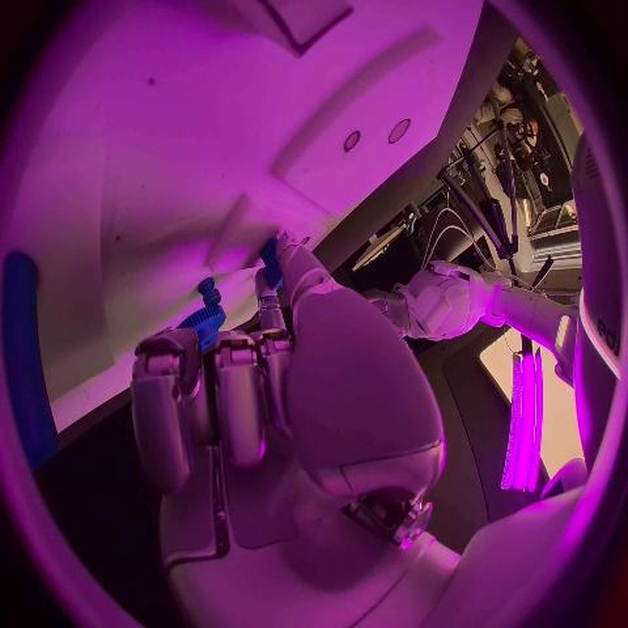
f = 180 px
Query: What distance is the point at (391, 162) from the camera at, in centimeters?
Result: Looks like 14.0cm.
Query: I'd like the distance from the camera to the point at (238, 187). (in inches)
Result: 3.0in, roughly.
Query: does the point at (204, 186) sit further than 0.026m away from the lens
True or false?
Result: True
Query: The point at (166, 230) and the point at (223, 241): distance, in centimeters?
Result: ~3.5cm
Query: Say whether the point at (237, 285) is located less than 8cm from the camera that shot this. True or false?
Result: False
